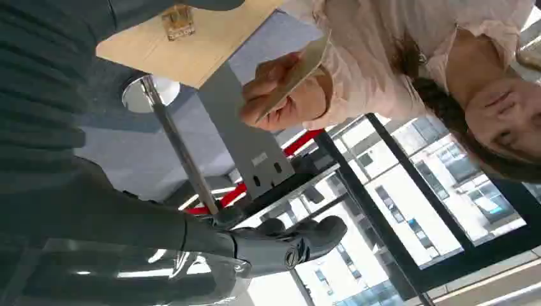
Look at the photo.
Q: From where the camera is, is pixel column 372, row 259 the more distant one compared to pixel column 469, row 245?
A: Yes
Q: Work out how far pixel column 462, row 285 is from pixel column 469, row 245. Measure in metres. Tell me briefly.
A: That's roughly 1.17 meters.
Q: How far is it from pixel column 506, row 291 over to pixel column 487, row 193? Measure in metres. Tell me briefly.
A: Just about 1.09 meters.
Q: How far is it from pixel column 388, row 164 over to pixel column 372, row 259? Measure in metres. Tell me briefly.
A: The distance is about 1.21 meters.
